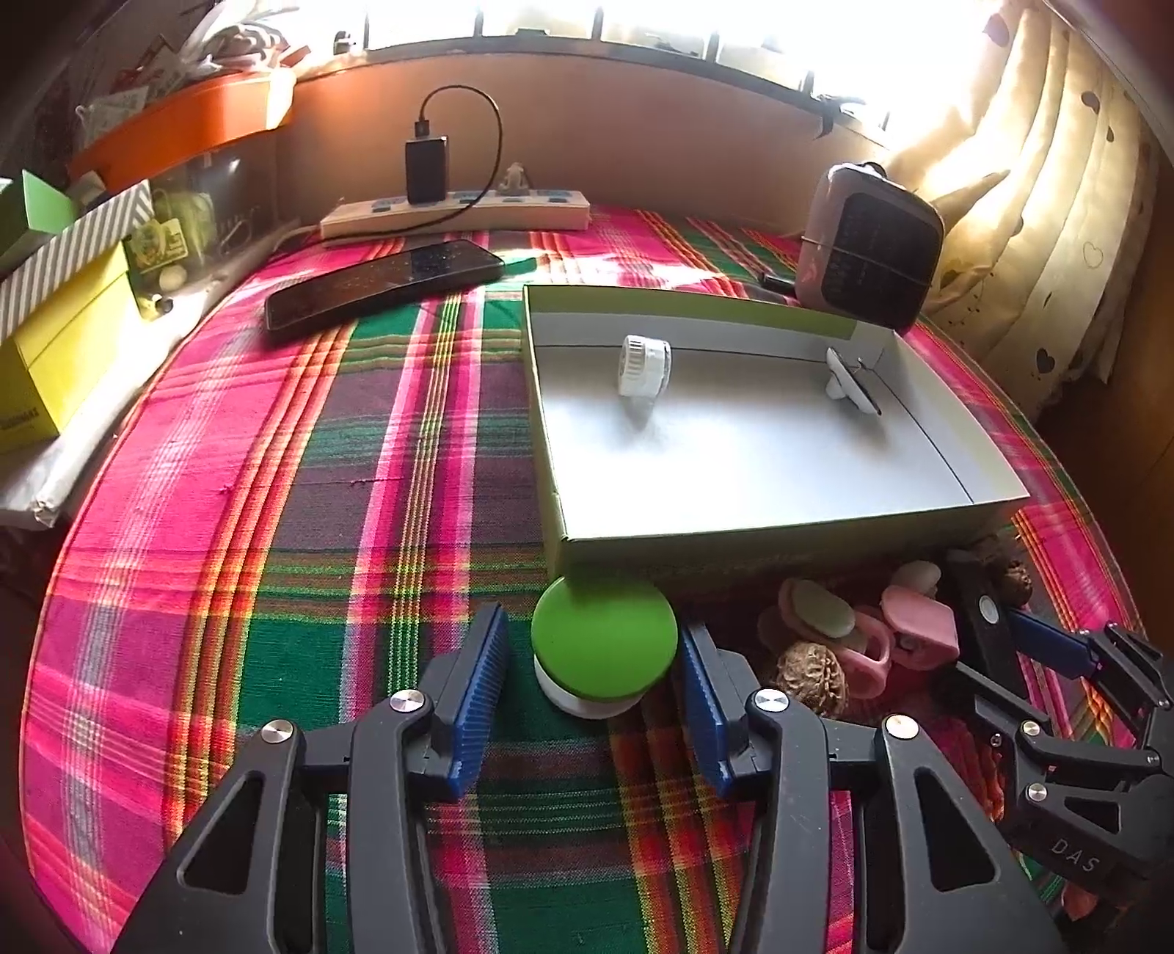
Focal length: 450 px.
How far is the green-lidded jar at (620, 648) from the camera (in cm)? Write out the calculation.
Physical size ≈ 3.2 cm
Edge pixels: (533, 648), (676, 648)
Size in pixels = 676 − 533 = 143 px
Depth = focal length × physical size ÷ size in pixels = 450 × 3.2 ÷ 143 = 10.1 cm
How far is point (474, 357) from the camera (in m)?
0.211
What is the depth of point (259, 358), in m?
0.201
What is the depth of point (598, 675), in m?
0.092
